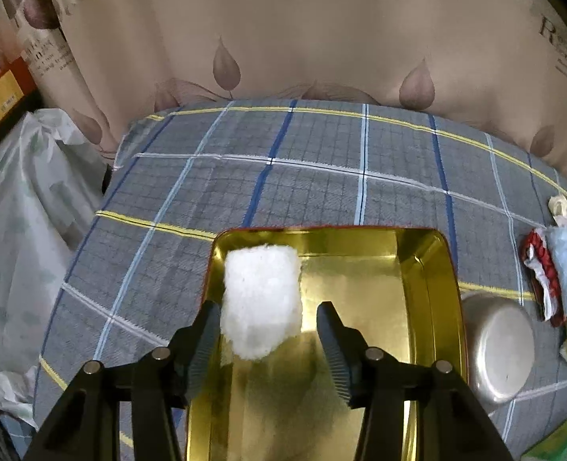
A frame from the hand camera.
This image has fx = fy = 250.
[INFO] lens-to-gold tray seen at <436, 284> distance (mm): 156
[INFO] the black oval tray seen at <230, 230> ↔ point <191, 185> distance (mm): no black oval tray in this image
